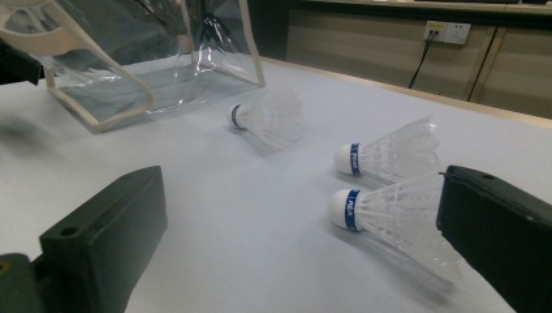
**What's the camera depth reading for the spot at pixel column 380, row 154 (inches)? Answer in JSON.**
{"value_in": 8.5}

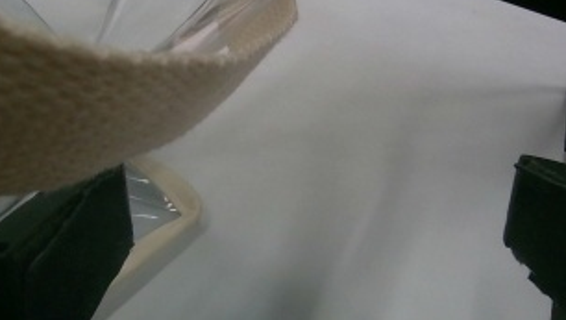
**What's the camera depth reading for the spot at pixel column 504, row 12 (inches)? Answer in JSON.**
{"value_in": 19.5}

